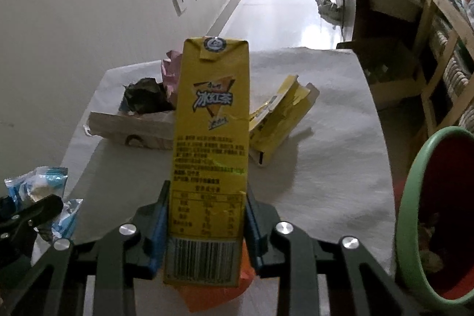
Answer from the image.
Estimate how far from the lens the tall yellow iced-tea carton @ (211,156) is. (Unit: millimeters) 100 mm
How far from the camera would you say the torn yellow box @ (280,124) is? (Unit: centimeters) 26.0 cm
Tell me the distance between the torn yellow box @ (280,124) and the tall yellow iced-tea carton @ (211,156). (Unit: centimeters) 18.3 cm
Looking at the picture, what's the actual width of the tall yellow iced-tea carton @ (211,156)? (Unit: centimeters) 3.4 cm
